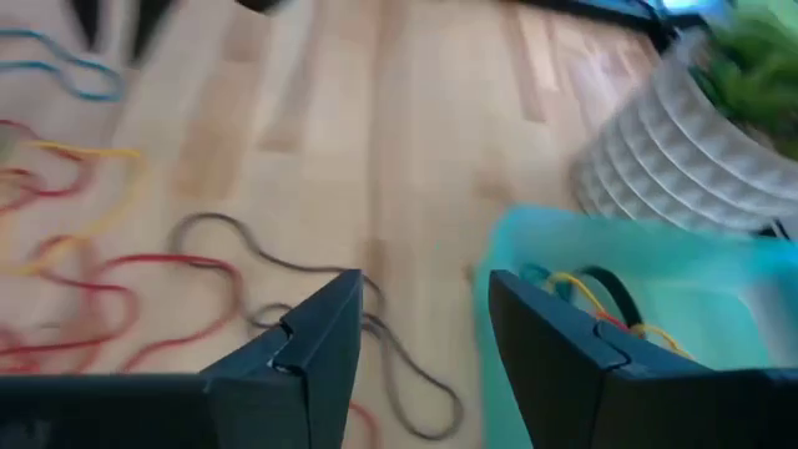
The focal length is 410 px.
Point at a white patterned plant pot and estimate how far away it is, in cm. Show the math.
Location: (671, 167)
Opposite edges: (616, 115), (738, 231)
Size in pixels = sqrt((738 - 616)^2 + (231 - 115)^2) = 168 px
True size ≈ 11.2 cm
Depth = focal length * true size / size in pixels = 410 * 11.2 / 168 = 27.3 cm
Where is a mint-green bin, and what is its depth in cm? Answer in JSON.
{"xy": [711, 282], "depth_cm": 32.2}
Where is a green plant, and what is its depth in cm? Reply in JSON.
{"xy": [746, 72], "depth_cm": 23.5}
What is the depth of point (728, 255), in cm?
29.0
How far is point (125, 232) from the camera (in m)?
0.250
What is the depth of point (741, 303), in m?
0.325
